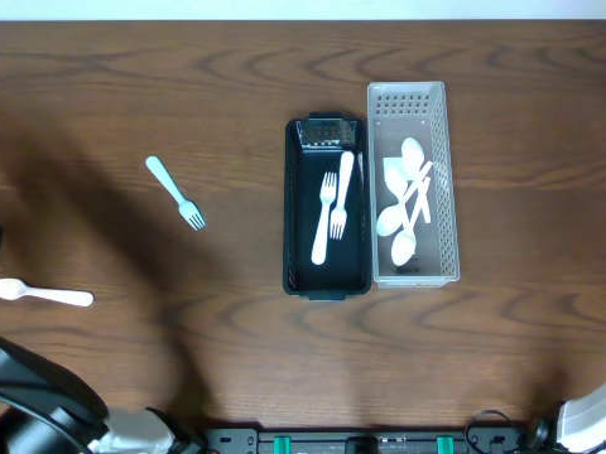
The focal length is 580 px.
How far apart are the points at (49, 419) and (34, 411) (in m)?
0.014
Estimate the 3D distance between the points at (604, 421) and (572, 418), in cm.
7.5
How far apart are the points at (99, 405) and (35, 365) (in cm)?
7.5
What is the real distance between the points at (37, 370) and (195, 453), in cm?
36.3
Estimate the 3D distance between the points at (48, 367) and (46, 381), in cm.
3.2
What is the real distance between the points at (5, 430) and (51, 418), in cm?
4.1
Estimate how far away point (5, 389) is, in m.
0.410
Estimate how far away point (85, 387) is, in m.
0.495
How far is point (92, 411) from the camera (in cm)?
45.5
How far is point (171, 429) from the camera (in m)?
0.701
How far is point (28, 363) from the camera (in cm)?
42.0
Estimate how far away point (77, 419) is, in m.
0.454
